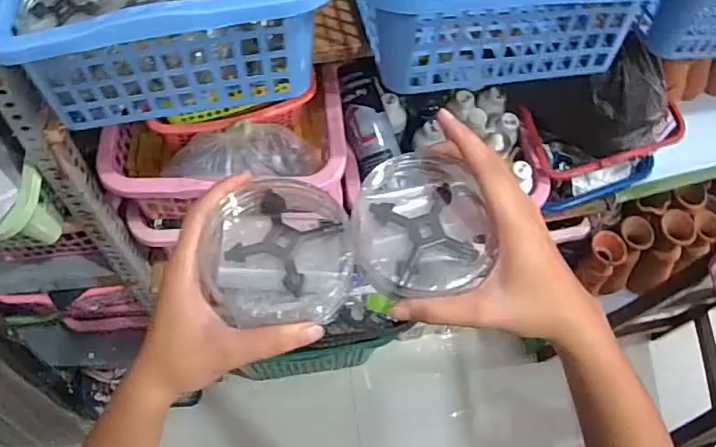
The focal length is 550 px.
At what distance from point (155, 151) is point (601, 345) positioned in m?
0.618

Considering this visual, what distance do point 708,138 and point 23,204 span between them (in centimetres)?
123.2

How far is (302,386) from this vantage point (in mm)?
1405

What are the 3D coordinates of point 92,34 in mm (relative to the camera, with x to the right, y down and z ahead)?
(-208, -146, 380)

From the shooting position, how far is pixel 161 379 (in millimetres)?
308

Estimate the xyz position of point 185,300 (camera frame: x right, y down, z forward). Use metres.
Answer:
(-0.099, 0.046, 0.309)

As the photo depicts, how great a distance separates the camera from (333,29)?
1.847ft

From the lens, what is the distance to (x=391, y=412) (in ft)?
4.523

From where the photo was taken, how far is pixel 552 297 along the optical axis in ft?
1.039

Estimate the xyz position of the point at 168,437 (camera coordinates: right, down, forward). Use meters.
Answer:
(-0.469, 0.574, 1.306)

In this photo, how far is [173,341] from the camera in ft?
1.011

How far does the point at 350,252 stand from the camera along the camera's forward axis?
32.7cm

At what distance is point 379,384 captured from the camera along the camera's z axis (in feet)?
4.648

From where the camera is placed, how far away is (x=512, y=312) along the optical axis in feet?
1.038
